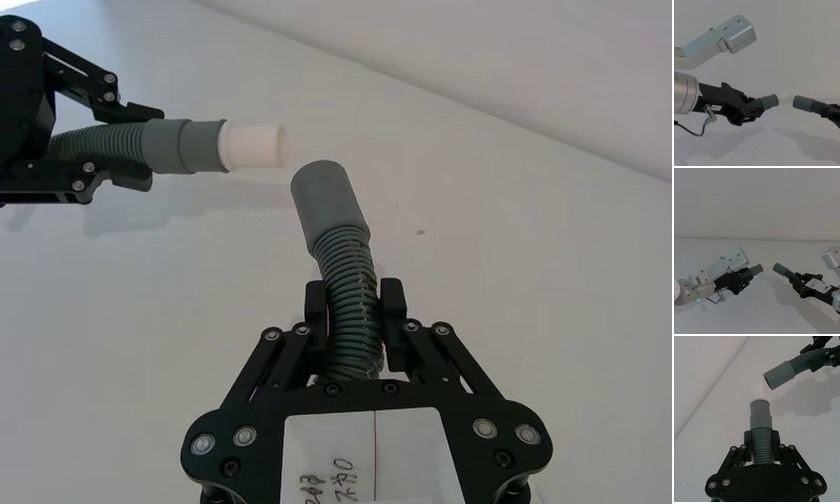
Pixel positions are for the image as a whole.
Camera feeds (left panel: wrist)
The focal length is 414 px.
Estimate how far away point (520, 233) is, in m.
0.266
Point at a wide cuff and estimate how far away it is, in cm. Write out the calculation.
Position in the image: (329, 204)
Opposite edges: (297, 212), (354, 195)
Span in the image = √((354 - 297)² + (212 - 195)²) = 59 px
True span ≈ 2.6 cm
Depth = focal length × true span / span in the image = 414 × 2.6 / 59 = 18.2 cm
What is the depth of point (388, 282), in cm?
16.4
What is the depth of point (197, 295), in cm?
24.8
